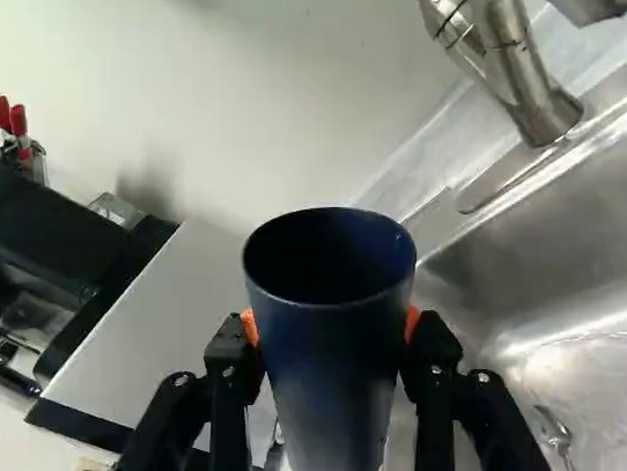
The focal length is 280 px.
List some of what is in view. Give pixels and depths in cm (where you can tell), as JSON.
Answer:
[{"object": "spoon", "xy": [559, 439], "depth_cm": 29.4}, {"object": "dark blue cup", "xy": [331, 366]}]

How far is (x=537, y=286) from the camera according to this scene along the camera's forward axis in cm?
34.3

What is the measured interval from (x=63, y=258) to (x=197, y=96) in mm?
323

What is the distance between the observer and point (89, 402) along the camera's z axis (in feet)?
1.085

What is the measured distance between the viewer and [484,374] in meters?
0.114

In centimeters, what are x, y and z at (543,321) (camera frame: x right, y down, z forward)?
(31.8, 11.9, 35.8)

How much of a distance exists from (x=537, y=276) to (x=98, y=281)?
0.621m

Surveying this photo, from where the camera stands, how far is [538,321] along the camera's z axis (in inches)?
14.24

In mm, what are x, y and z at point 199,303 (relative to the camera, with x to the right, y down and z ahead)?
(-189, 114, 469)

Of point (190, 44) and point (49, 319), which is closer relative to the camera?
point (190, 44)

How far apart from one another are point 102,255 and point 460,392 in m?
0.533

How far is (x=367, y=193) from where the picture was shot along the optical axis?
48.9 cm

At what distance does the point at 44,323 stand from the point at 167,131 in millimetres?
400

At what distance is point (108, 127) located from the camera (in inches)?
21.99

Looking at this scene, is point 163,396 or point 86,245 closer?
point 163,396

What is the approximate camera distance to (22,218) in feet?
1.421

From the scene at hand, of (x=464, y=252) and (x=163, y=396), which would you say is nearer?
(x=163, y=396)

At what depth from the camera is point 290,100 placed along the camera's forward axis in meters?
0.441
